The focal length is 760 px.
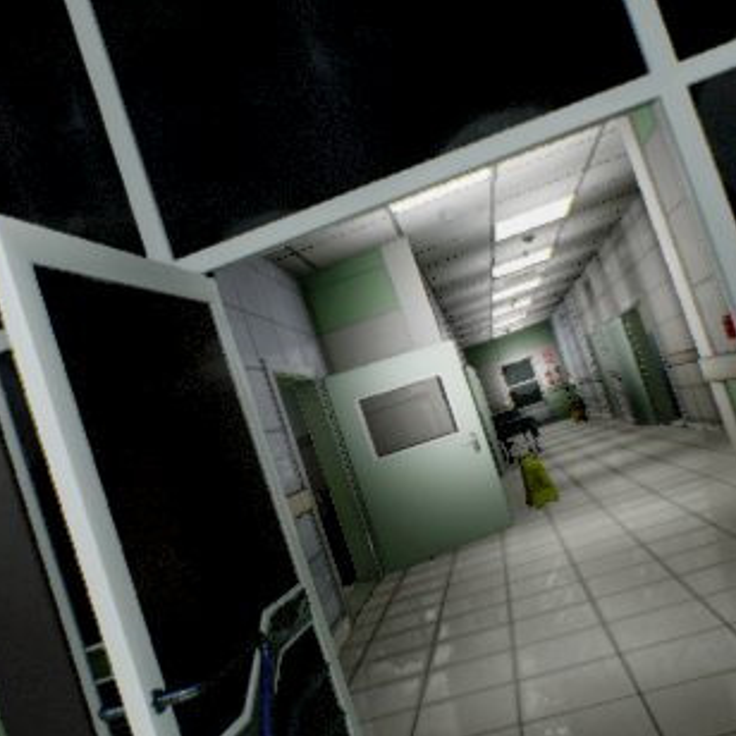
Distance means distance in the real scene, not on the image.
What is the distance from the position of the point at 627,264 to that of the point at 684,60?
411 inches

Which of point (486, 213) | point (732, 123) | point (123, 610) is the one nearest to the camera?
point (123, 610)

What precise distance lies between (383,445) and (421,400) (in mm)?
646

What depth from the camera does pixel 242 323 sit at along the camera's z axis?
5825mm

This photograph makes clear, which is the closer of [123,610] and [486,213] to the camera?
[123,610]

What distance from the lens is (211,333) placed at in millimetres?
2379

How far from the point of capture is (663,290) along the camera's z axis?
34.8 ft

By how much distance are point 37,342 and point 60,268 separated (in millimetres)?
243

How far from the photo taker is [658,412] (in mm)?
13289

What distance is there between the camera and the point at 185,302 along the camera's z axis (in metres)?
2.28

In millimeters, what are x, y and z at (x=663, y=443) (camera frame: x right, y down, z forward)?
(4152, 1107, 10790)

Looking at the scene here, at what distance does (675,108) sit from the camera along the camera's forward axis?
2.23 m

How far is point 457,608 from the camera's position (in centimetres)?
535

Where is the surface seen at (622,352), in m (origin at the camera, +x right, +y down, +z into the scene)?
(4.62, -0.22, 14.00)

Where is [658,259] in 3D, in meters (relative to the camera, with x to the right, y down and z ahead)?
(3.85, -1.39, 10.33)

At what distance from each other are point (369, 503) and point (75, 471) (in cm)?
613

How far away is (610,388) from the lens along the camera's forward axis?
58.0 feet

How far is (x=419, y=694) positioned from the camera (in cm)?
386

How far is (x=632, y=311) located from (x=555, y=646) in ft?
34.1

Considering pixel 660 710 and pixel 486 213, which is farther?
pixel 486 213

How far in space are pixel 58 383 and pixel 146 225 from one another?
1.06m

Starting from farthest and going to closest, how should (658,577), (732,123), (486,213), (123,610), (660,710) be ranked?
1. (486,213)
2. (658,577)
3. (660,710)
4. (732,123)
5. (123,610)

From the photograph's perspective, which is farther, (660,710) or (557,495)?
(557,495)
